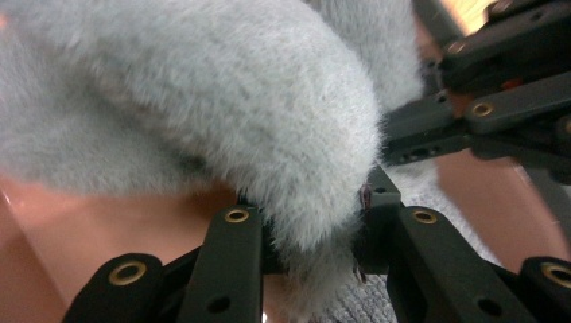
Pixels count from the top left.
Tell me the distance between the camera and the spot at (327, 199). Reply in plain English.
The depth is 8.3 centimetres.
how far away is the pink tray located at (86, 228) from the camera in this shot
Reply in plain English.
It's about 13.8 centimetres away.
